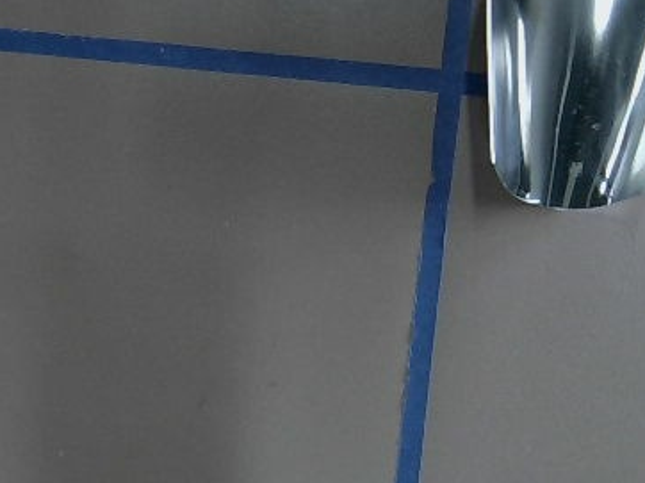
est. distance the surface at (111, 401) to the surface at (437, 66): 204 mm
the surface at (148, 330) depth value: 358 mm
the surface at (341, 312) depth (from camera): 360 mm
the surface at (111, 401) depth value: 358 mm
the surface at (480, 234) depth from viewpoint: 361 mm
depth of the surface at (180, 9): 360 mm
